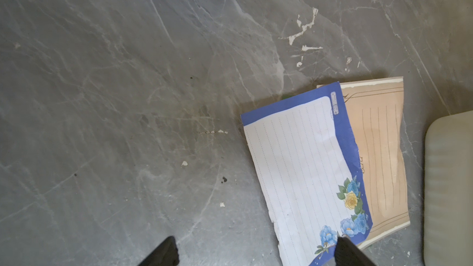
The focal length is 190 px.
The side-to-side move that centers the gripper on the white storage box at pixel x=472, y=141 is 25.3 centimetres to the right.
From the end effector fingertips to the blue-bordered sheet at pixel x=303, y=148 it is 12.6 centimetres.
The depth of the white storage box is 21.5 centimetres.
